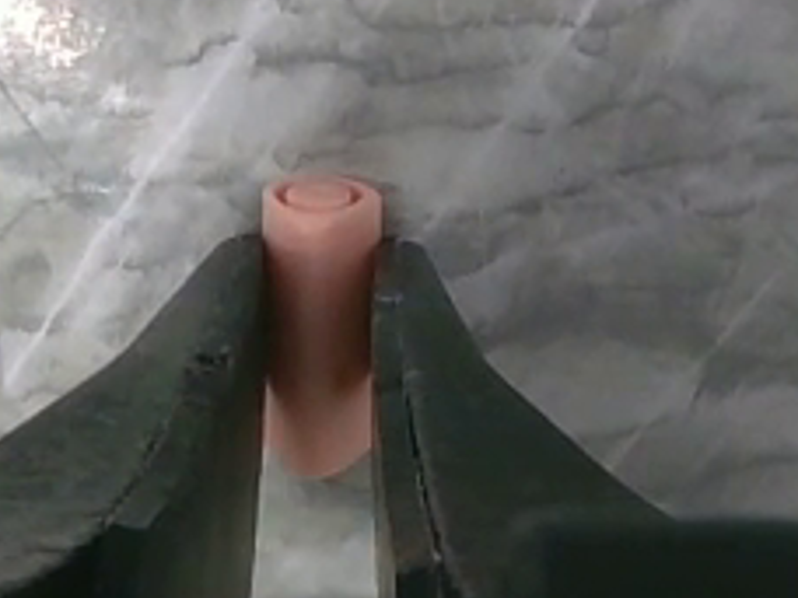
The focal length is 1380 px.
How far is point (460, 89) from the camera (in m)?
0.145
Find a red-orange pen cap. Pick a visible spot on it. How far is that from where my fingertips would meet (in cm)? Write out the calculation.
Where the fingertips would meet: at (316, 277), depth ≈ 14.9 cm
Red-orange pen cap: at (320, 271), depth ≈ 14.0 cm
Forward = object depth − fingertip depth = 14.0 − 14.9 = -0.9 cm
Right of the fingertips ≈ 0.1 cm
Down from the fingertips ≈ -0.2 cm
Straight-line distance = √(forward² + right² + down²) = √((-0.9)² + 0.1² + (-0.2)²) = 0.9 cm
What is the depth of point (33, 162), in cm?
14.7
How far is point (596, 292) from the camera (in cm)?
15.2
